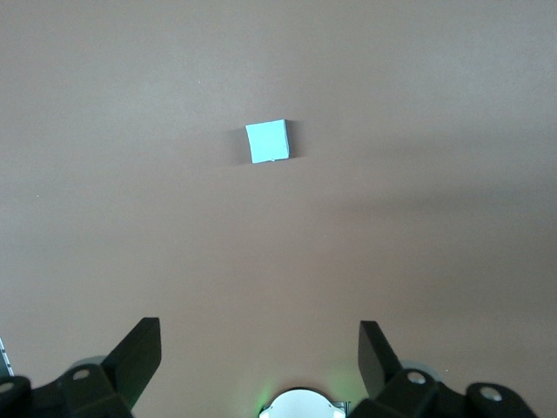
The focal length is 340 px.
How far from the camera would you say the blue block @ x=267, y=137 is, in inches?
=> The depth is 21.5 in.
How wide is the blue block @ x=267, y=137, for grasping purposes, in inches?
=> Around 2.4 in across.
